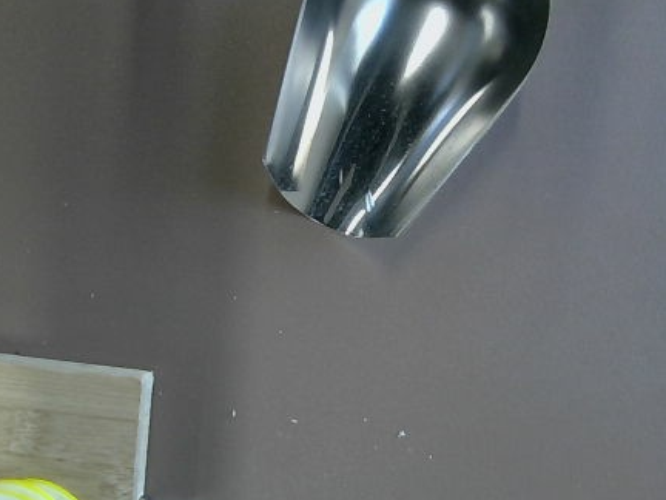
how far is it pixel (497,81) to pixel (404,108)
Use millimeters. Tell me briefly. About 40 millimeters apart.
How far does the metal scoop at (406,67) lie from the point of view of this shot in millimeters? Tell me briefly. About 310 millimeters from the camera.
